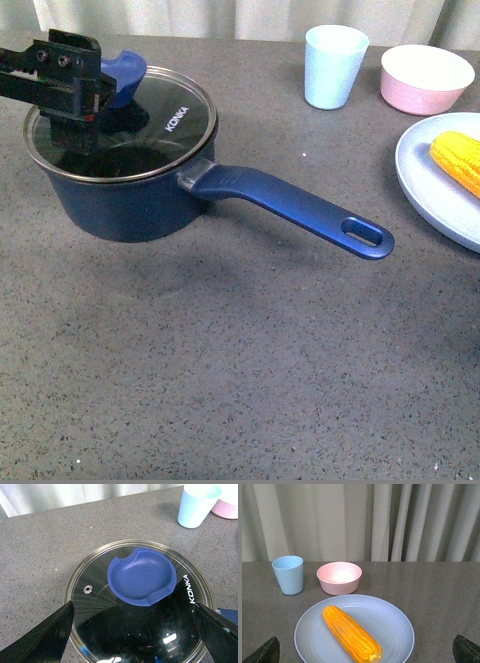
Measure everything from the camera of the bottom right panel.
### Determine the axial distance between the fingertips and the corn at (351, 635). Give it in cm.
20.5

